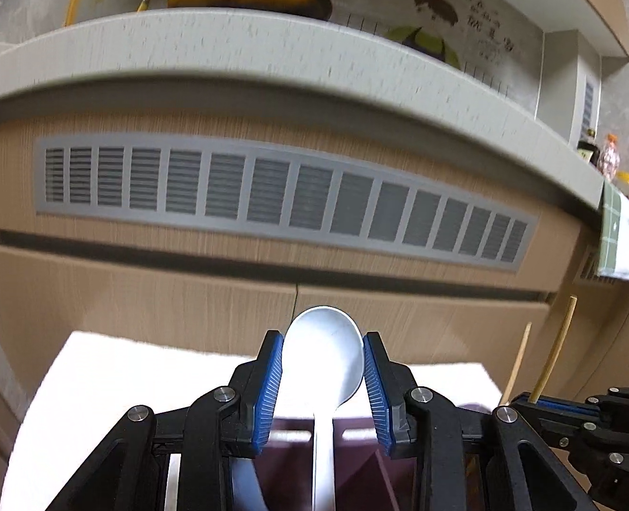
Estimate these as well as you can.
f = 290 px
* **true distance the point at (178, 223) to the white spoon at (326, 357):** 18.4 cm.
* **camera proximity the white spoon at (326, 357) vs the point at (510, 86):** The white spoon at (326, 357).
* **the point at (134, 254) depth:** 25.3 cm.
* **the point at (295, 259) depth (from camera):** 27.2 cm.
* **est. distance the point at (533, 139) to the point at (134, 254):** 43.3 cm.
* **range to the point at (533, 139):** 22.8 cm.
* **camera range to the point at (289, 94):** 21.2 cm.
